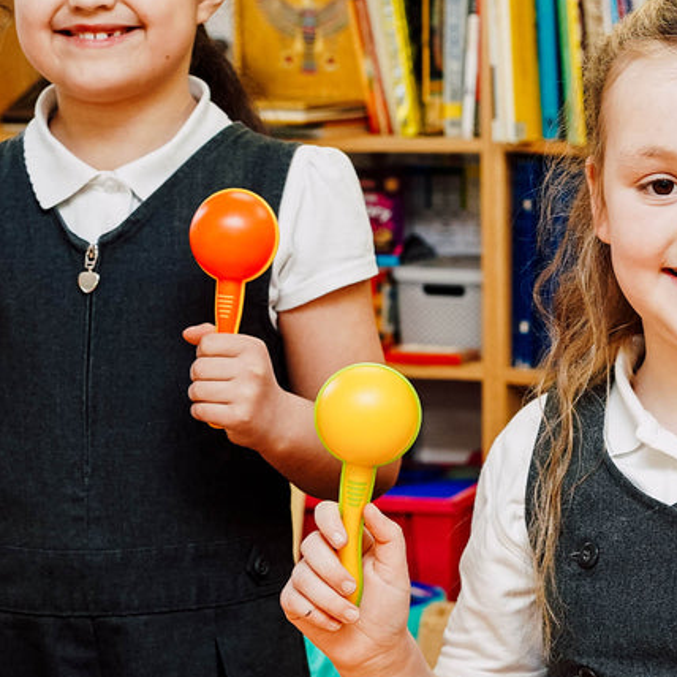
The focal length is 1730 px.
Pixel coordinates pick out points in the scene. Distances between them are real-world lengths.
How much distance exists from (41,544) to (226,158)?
0.37m

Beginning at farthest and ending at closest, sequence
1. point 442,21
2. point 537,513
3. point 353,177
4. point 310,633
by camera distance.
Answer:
point 442,21, point 353,177, point 537,513, point 310,633

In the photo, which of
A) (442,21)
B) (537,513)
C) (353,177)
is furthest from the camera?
(442,21)

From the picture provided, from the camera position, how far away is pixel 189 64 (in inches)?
61.7

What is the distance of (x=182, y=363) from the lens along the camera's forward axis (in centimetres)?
150

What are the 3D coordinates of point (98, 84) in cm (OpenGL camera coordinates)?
(-20, 21, -146)

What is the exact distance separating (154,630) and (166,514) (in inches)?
3.8

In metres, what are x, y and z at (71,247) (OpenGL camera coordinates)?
(-0.23, 0.08, -1.51)

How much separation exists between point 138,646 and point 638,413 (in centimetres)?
47

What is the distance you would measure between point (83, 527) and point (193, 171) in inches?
12.7

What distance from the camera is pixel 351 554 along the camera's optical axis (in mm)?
1046

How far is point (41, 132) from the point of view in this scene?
1554 mm

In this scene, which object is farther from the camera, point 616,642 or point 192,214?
point 192,214

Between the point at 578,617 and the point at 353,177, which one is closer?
the point at 578,617

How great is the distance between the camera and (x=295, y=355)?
151 centimetres

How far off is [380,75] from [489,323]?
0.49m

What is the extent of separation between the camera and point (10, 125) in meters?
3.13

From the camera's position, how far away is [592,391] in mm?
1347

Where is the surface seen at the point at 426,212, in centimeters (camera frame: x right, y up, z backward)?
(17, 24, -328)

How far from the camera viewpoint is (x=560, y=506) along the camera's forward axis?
1284mm

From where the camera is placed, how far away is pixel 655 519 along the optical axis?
123 centimetres

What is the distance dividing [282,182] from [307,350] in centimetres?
15
